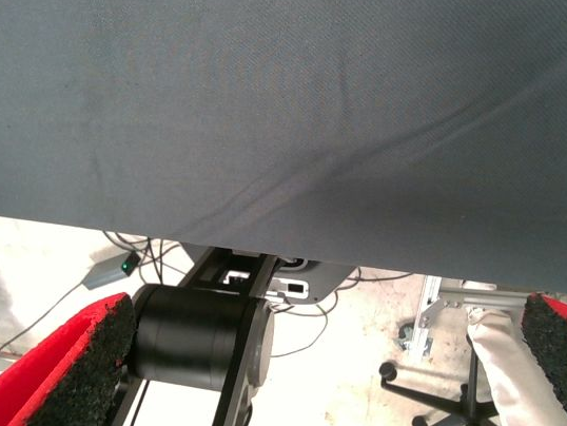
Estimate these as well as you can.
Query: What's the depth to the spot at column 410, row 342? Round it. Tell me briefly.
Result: 142 cm or so.
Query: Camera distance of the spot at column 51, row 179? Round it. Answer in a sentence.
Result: The depth is 22 cm.
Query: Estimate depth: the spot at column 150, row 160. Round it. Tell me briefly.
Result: 20 cm from the camera.
